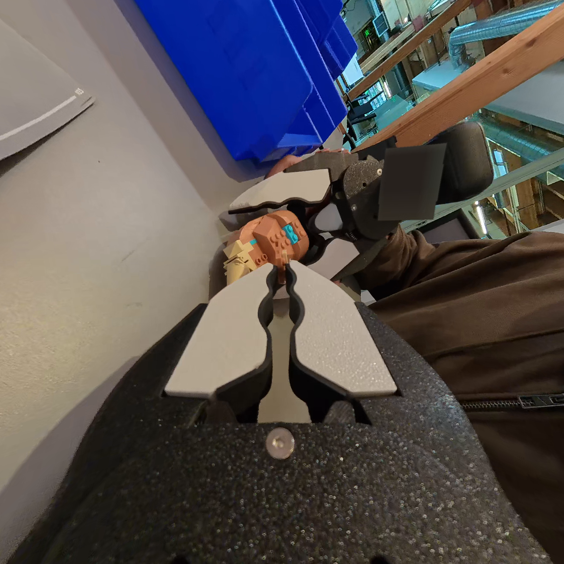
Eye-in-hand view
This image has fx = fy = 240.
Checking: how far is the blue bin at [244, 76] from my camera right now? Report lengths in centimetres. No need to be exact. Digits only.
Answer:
21
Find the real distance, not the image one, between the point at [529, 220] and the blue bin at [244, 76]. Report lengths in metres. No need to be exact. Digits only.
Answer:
5.86
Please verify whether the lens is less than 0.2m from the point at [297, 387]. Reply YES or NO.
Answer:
YES
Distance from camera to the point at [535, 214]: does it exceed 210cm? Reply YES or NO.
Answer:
YES
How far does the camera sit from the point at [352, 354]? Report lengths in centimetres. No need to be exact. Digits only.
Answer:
7
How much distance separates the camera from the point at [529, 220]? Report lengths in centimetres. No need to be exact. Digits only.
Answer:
408
